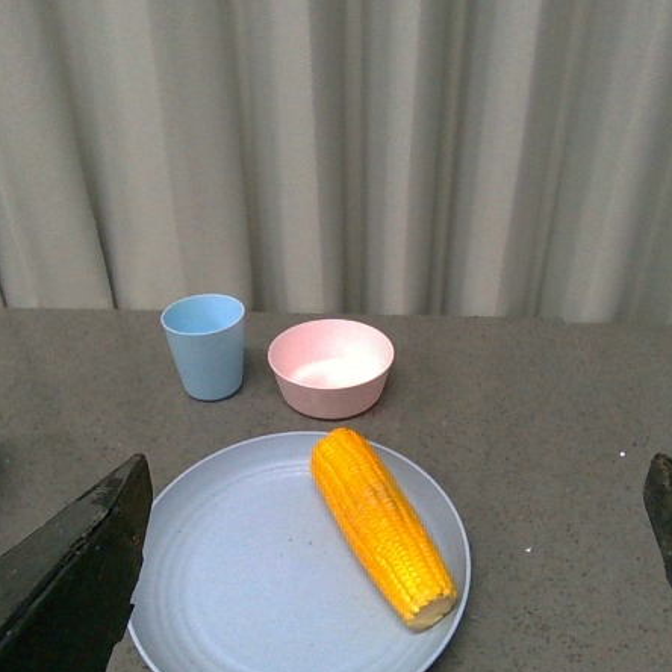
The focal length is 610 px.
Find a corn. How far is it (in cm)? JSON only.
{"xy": [388, 538], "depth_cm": 38.1}
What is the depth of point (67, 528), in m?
0.078
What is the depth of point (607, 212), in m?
0.656
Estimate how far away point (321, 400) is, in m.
0.541
